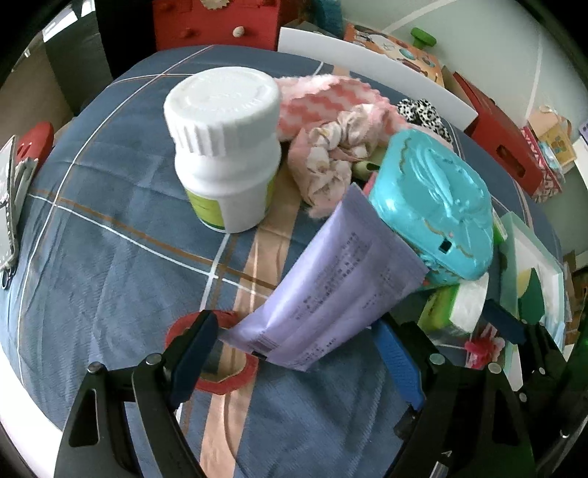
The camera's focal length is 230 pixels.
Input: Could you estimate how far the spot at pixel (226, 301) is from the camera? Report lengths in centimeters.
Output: Approximately 14.0 cm.
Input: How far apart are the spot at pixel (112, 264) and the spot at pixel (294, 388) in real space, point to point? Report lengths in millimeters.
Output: 159 mm or so.
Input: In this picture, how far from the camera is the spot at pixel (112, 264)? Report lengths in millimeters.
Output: I'd say 131 mm.
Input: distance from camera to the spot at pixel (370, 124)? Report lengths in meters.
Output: 0.133 m, roughly.
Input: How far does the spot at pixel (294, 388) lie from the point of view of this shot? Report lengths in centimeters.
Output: About 12.8 cm from the camera.
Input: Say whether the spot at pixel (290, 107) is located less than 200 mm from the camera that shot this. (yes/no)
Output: Yes
